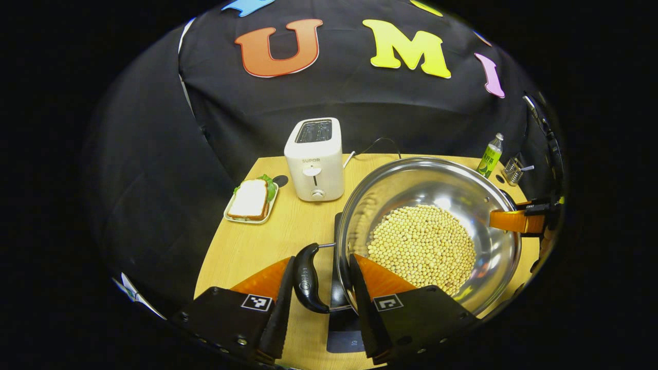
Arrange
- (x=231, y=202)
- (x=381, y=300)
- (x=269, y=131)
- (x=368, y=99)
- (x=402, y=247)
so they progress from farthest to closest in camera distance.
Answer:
(x=269, y=131), (x=368, y=99), (x=231, y=202), (x=402, y=247), (x=381, y=300)

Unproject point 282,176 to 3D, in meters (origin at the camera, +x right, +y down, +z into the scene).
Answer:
(-0.135, -0.040, 0.481)

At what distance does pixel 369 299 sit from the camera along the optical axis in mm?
67

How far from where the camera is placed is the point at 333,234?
0.32 metres

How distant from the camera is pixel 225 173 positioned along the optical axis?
59.1 cm

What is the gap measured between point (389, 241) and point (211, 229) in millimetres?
685

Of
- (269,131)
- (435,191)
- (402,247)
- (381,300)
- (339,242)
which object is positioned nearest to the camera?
(381,300)

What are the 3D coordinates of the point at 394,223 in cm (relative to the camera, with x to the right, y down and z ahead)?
(8.9, 5.4, 20.3)

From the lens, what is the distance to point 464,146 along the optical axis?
57.6cm

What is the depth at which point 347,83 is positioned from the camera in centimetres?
43.2

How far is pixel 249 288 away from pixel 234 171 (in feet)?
2.20

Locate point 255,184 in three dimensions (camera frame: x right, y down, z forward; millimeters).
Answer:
(-184, -9, 389)

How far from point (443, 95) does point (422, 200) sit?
23.35 inches

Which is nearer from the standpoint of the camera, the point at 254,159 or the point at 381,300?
the point at 381,300

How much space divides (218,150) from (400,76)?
0.75 metres

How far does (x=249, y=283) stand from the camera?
0.08 m

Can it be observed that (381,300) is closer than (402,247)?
Yes

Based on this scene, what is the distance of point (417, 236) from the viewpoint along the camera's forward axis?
185mm

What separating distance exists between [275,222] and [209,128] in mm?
497

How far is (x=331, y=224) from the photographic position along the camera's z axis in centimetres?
34.1

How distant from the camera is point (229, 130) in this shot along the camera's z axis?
51.6cm

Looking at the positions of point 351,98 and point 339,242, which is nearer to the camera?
point 339,242

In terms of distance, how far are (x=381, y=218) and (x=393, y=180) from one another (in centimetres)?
5.9
